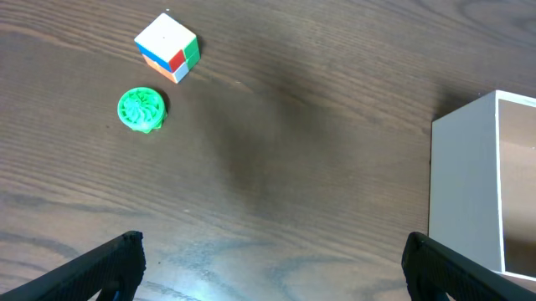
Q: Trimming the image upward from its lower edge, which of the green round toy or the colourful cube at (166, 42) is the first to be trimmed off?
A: the green round toy
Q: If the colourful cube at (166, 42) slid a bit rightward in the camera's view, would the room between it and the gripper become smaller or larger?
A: smaller
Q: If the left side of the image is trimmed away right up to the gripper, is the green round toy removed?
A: yes
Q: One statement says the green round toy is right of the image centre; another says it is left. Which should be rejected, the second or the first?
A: the first
